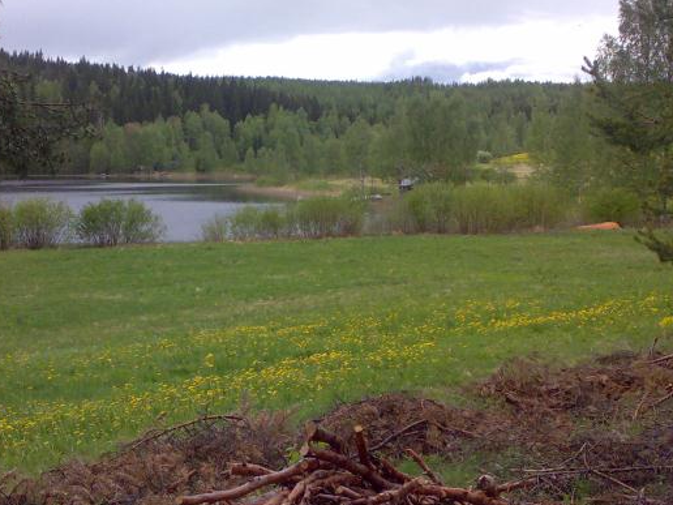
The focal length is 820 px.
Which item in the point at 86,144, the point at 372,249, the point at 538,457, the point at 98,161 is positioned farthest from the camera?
the point at 98,161

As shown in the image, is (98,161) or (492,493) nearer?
(492,493)

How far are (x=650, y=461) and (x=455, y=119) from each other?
201ft

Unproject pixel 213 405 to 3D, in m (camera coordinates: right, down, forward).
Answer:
(-1.49, 1.84, 9.83)

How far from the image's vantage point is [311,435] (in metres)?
4.31

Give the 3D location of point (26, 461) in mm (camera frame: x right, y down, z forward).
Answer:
(-3110, 2095, 8106)

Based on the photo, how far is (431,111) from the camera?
66.0 metres

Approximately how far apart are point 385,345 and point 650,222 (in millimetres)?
4877

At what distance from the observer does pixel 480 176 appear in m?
65.1

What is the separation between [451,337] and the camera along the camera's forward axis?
13982mm

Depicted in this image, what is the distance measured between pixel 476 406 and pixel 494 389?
1.53ft

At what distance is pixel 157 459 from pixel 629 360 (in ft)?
20.2

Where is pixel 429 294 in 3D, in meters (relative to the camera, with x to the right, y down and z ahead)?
(2.35, 1.06, 20.76)

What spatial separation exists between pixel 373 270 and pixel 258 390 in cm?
1773

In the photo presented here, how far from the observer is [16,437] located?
9278 millimetres

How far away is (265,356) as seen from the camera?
1347 cm

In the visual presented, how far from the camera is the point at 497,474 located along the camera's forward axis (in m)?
6.34

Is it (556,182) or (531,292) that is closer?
(531,292)

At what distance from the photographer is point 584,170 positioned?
47.5m

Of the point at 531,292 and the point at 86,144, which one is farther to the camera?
the point at 531,292

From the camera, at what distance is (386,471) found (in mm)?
4631

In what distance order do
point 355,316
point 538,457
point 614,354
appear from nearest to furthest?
point 538,457 → point 614,354 → point 355,316

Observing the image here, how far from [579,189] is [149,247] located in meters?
24.5
